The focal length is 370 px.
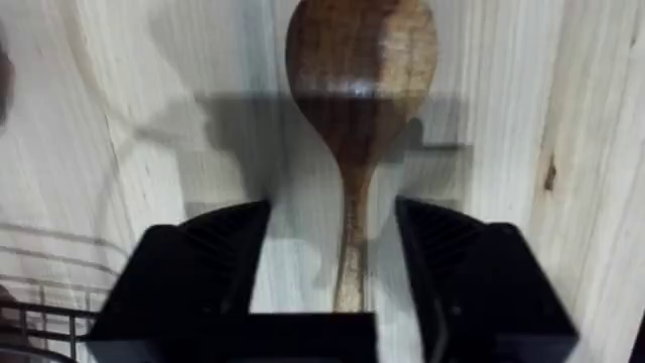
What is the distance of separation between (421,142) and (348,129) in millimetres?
41

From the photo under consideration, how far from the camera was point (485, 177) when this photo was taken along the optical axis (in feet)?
0.667

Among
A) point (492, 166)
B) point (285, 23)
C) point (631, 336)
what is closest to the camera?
point (285, 23)

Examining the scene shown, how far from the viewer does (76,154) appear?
19.7 cm

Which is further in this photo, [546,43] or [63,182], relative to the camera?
[63,182]

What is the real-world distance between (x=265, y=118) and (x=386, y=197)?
3.11 inches

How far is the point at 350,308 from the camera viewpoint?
0.229 m

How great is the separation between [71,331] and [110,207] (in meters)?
0.085

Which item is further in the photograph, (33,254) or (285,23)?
(33,254)

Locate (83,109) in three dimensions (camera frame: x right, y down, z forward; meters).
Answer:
(-0.125, -0.034, 0.188)

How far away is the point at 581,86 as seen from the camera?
0.186 meters

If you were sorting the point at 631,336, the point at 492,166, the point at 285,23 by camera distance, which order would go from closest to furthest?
1. the point at 285,23
2. the point at 492,166
3. the point at 631,336

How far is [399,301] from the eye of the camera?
0.232 meters

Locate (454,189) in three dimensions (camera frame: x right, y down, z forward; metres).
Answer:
(0.071, 0.007, 0.205)

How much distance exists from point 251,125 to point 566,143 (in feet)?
0.550

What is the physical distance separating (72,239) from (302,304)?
141 millimetres

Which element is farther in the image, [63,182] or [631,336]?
[631,336]

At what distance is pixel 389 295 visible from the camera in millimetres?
230

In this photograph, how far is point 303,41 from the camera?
17.2 cm

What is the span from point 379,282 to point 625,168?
0.151 m

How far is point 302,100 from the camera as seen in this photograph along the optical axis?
0.604ft

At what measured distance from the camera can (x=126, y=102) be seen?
0.187m

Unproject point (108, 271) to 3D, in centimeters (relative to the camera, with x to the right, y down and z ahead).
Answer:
(-13.2, 5.8, 22.2)
